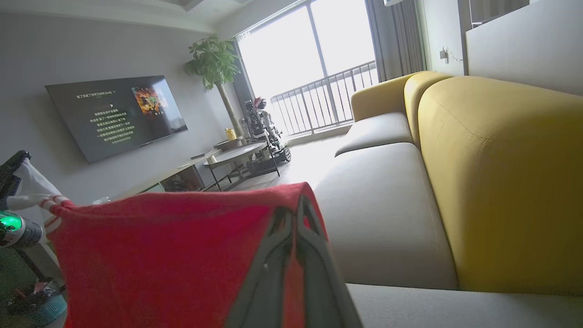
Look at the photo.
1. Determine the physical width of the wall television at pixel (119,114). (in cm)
approximately 74 centimeters
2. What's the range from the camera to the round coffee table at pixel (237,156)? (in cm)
approximately 245 centimeters
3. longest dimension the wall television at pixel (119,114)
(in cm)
approximately 117 centimeters
